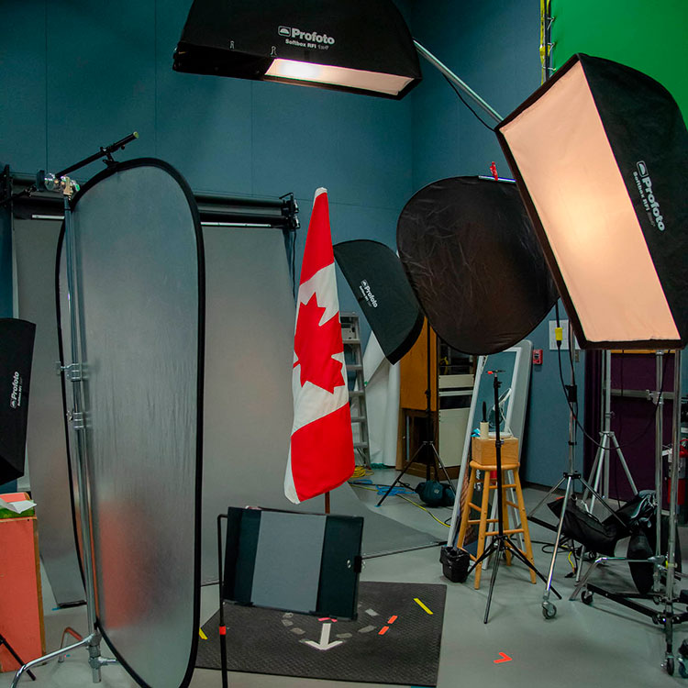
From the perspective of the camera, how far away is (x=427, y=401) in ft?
18.1

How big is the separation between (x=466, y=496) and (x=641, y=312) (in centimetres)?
233

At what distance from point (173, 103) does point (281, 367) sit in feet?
9.63

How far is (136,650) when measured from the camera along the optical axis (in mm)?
1532

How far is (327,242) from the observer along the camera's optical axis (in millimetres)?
2852

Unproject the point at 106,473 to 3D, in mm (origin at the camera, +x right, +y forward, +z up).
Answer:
(-666, 1685, -365)

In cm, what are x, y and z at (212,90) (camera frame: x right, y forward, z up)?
(-123, 560, 237)

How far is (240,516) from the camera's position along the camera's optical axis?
6.85ft

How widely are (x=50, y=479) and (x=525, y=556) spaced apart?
8.87 ft

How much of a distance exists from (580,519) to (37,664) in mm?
2376

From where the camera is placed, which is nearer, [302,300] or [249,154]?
[302,300]

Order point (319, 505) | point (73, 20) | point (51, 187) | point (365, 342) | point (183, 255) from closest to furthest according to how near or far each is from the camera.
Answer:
point (183, 255) → point (51, 187) → point (319, 505) → point (73, 20) → point (365, 342)

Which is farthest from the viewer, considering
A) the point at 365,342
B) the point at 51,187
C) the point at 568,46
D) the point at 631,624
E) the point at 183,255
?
the point at 365,342

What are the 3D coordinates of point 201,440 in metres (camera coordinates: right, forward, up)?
(-0.27, 1.12, -0.18)

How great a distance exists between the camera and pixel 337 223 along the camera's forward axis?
6.27 meters

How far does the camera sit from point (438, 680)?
2.20 m

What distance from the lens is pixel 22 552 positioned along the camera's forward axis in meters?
2.28

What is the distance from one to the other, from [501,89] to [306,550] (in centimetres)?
484

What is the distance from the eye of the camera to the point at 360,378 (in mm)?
5992

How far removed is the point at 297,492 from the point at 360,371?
3.27 m

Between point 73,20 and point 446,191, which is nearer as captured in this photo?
point 446,191

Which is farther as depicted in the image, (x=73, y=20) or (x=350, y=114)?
(x=350, y=114)

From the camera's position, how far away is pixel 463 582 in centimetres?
313
